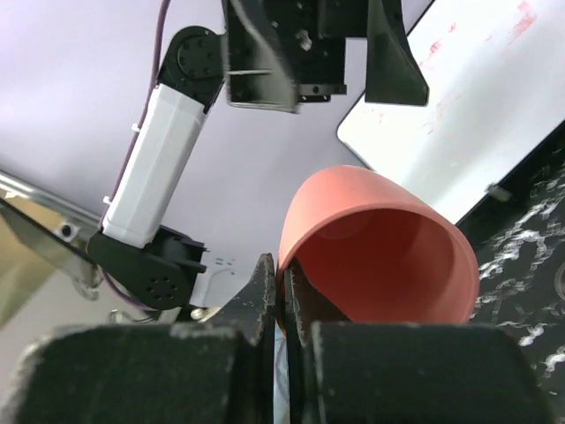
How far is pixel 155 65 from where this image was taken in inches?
14.01

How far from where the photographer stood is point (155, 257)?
0.380m

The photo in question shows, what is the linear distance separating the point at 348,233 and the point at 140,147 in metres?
0.241

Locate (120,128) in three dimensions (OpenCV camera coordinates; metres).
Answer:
(-0.319, -0.168, 0.662)

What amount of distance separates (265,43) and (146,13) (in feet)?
1.594

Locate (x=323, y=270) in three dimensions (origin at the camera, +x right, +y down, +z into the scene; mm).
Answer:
(20, 30, 187)

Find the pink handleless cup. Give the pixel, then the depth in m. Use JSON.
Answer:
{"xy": [380, 247], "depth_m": 0.194}

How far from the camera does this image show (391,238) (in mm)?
190

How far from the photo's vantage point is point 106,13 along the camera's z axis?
1.870 feet

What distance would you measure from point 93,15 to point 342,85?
1.683ft

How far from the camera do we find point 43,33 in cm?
58.0

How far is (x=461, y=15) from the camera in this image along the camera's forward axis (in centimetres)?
54.2

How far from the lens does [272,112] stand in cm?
66.7

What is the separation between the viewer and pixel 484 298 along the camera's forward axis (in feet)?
1.486

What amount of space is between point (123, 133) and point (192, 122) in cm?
39.7

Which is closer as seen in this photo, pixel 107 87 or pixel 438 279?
pixel 438 279

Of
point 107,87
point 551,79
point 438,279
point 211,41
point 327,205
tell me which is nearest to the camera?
point 327,205

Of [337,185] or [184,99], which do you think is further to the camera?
[184,99]
